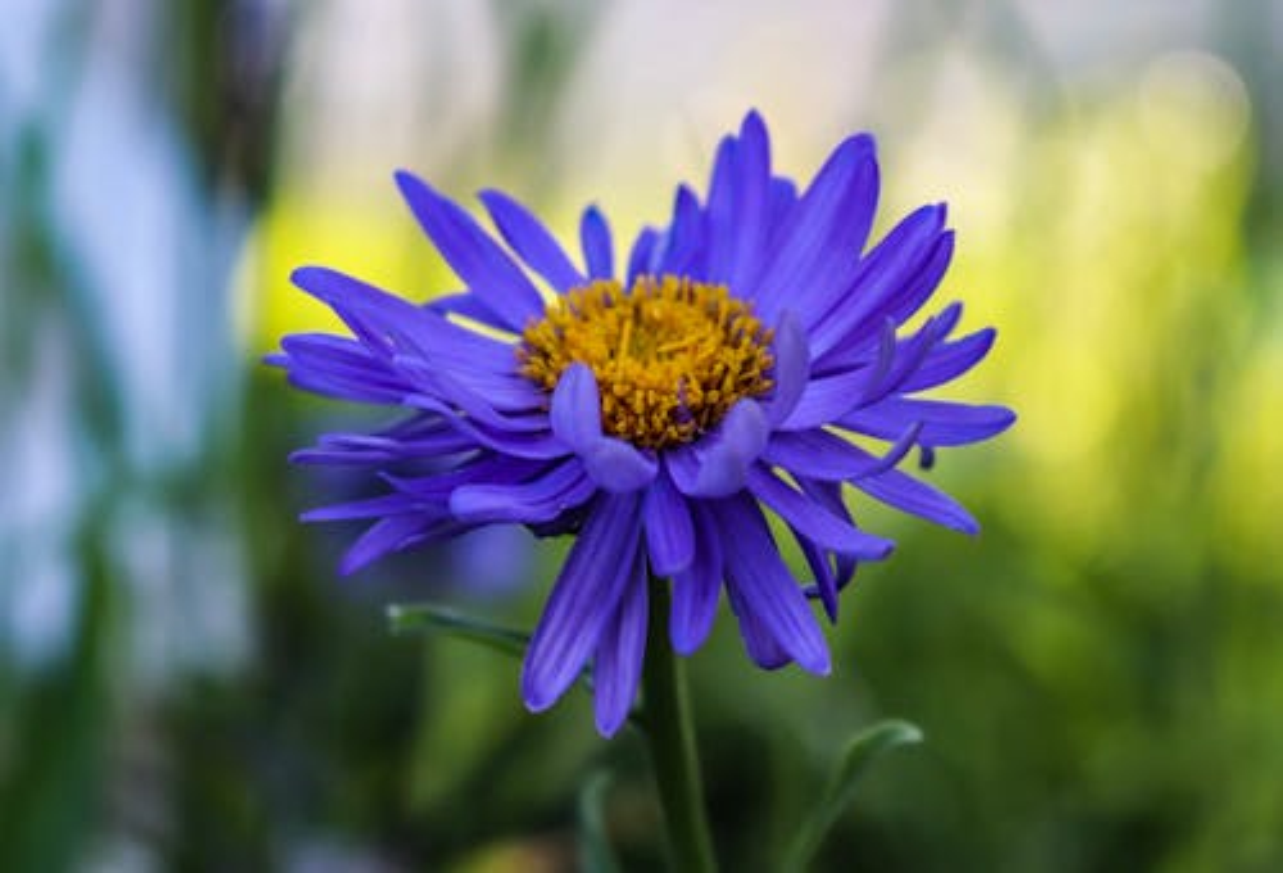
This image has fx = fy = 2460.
Query: Determine the length of the flower disc floret @ column 653, row 355. Tell me briefly.
Result: Tip to tip, the flower disc floret @ column 653, row 355 measures about 1.6 cm.
Query: I'd like the real length of the purple aster flower @ column 660, row 401, please. Tell me briefly.
Result: Judging from the image, the purple aster flower @ column 660, row 401 is about 4.2 cm long.
Query: need width of the purple petal @ column 581, row 599
Tell me briefly.
Result: The width of the purple petal @ column 581, row 599 is 0.4 cm.
